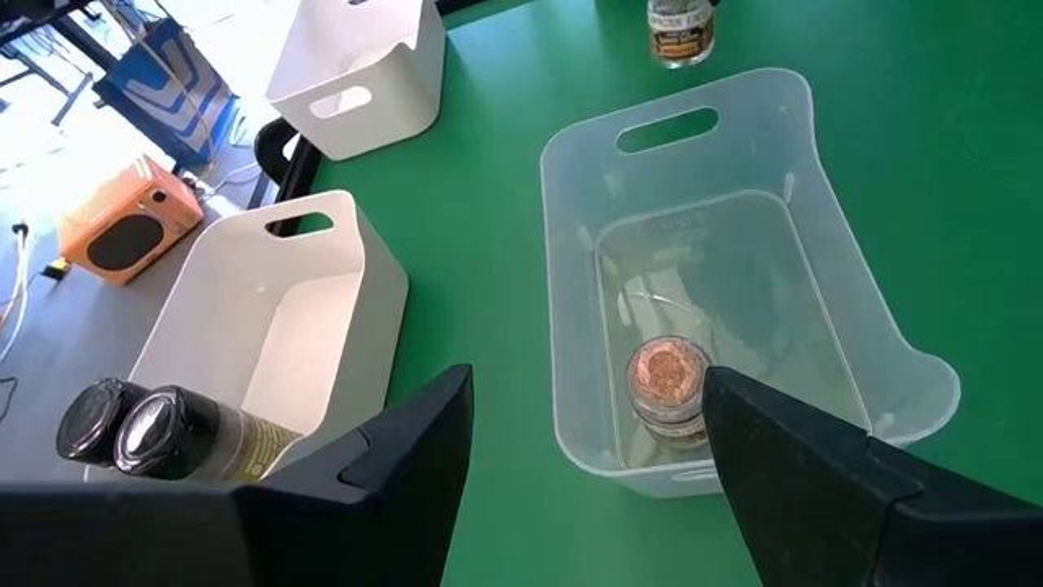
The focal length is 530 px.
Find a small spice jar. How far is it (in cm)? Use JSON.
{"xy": [668, 366], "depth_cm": 23.0}
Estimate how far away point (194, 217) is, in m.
2.170
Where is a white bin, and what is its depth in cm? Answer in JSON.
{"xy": [272, 336], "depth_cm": 41.5}
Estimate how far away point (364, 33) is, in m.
0.572
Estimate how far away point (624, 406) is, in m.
0.292
